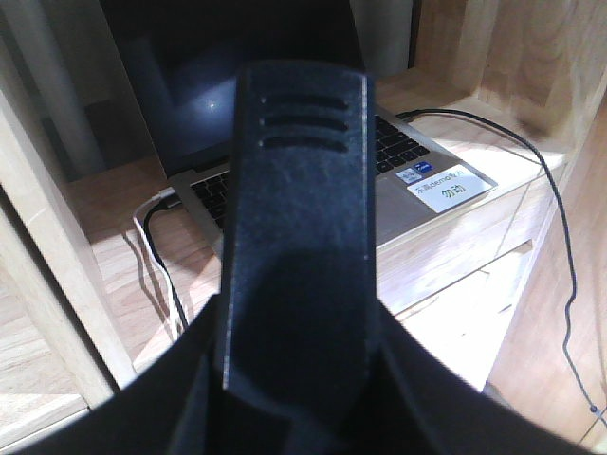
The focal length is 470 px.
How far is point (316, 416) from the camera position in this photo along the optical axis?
88 mm

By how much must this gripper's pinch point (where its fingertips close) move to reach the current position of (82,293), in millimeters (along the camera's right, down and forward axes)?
(-146, 30, 203)

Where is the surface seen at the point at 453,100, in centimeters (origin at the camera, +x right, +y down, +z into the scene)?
(24.2, -16.2, 70.5)

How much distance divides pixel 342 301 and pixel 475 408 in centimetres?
2.9

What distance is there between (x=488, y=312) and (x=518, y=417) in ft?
2.511

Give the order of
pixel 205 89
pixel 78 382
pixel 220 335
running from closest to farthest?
pixel 220 335 < pixel 78 382 < pixel 205 89

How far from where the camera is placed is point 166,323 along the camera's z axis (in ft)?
1.401

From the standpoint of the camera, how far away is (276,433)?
86 millimetres

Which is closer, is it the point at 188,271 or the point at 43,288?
the point at 43,288

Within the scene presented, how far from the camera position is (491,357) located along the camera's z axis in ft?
3.100

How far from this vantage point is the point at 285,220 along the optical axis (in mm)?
95

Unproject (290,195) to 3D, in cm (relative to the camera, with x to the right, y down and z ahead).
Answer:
(0.0, -0.2, 9.6)

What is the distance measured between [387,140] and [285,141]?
527 millimetres

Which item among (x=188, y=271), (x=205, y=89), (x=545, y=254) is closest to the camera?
(x=188, y=271)

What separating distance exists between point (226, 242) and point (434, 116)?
2.077 ft

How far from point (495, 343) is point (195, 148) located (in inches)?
27.14

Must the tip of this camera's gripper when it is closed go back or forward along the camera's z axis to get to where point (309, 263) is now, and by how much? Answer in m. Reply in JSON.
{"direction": "back", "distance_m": 0.027}

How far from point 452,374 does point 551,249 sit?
0.770 metres

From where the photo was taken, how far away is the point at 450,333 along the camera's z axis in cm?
72.8

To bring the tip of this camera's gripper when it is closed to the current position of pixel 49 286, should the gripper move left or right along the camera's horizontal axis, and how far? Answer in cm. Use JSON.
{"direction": "left", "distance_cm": 16.1}

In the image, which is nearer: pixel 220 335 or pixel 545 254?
pixel 220 335

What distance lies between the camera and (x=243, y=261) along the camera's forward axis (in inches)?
3.65

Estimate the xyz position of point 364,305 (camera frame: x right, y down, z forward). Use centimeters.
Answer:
(1.4, 2.0, 9.2)

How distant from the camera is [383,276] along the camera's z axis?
0.518m

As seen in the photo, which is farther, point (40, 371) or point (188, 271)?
point (188, 271)

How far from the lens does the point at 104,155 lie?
2.258 ft

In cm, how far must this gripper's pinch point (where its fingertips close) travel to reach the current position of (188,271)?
36.9
